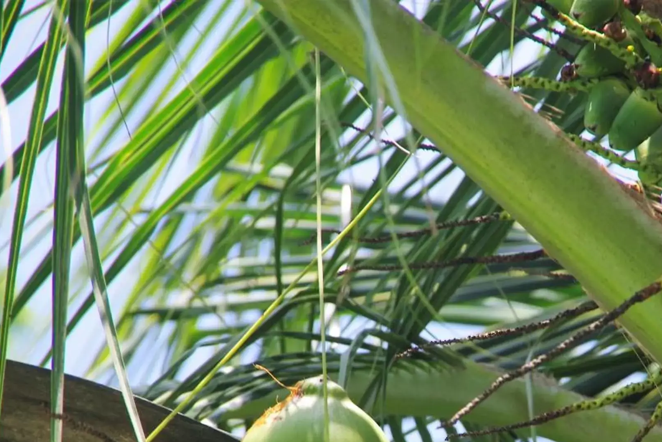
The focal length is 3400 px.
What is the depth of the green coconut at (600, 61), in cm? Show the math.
Opposite edges: (574, 62), (625, 62)
Actual size ≈ 5.5 cm
Apparent size = 625 - 574 = 51 px
Distance = focal length · actual size / apparent size = 3400 · 5.5 / 51 = 366.7 cm
